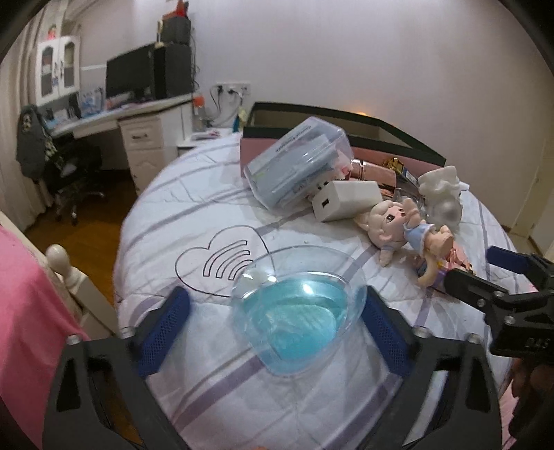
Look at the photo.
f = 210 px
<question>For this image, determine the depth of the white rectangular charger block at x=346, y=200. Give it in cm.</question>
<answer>15.3cm</answer>
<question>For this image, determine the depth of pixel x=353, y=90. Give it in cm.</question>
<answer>113.6cm</answer>
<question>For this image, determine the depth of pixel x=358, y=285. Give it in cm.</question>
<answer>12.1cm</answer>
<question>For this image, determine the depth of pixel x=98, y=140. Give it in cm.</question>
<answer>146.3cm</answer>
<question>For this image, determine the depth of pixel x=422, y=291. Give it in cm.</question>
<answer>11.8cm</answer>
